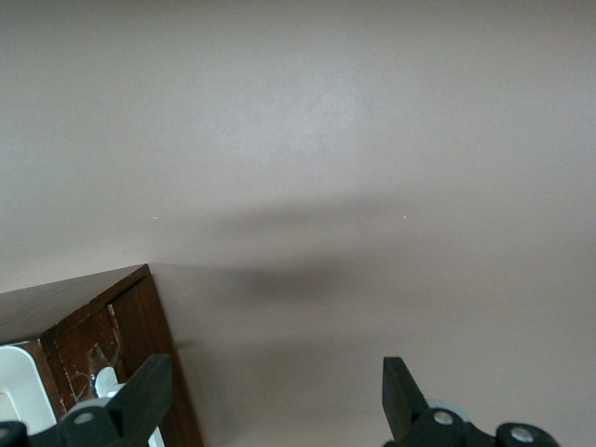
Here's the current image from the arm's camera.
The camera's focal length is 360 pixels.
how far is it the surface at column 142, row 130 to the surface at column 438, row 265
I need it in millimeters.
Approximately 431 mm.

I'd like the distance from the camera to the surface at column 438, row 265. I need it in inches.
Approximately 19.6 in.

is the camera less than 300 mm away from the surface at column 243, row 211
No.

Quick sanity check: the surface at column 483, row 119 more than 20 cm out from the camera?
Yes.

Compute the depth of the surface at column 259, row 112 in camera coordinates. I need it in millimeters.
Approximately 457 mm.

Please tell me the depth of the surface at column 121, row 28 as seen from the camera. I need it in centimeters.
Approximately 43.7 cm.

